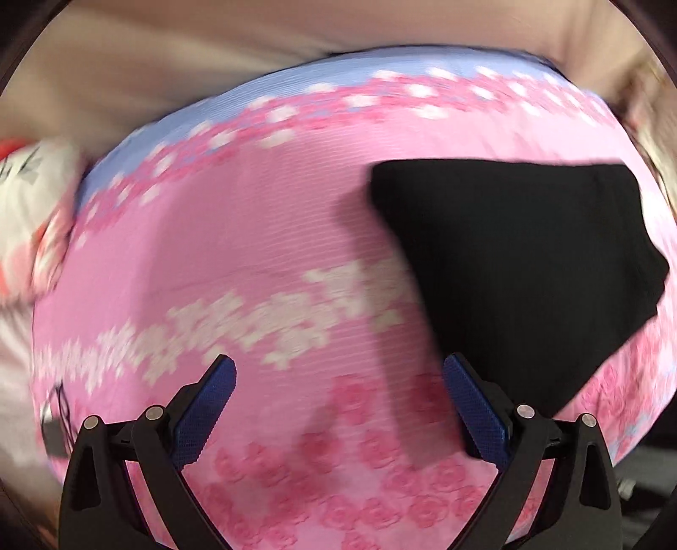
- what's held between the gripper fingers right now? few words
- Nothing, the jaws are open
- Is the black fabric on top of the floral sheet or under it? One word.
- On
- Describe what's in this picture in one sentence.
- A two-fingered gripper is over a pink flowered sheet with a blue edge, with a folded black piece of fabric lying on the right and part of a patterned pillow or cushion at the left.
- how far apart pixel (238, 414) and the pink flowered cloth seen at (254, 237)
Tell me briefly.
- Straight line: 15.4 cm.
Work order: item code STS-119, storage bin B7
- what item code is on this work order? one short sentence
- The item code is STS-119.
